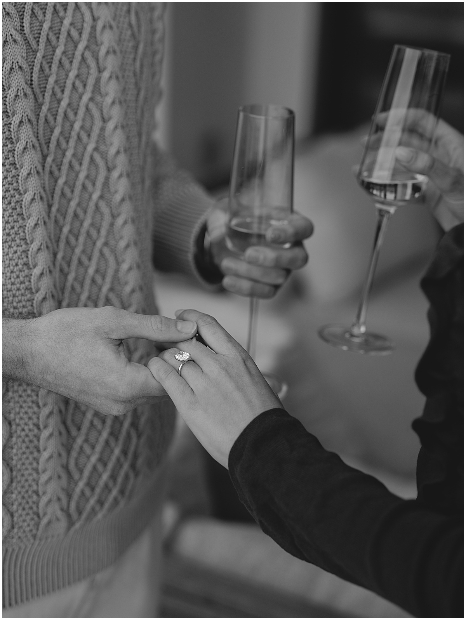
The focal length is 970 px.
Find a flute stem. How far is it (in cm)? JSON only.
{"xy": [371, 270], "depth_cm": 78.2}
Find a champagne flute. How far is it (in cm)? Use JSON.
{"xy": [388, 174], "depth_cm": 71.7}
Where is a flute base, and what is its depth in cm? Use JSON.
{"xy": [355, 341], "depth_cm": 80.1}
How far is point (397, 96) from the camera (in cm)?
71.5
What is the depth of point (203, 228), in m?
0.778
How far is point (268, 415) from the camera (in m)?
0.548
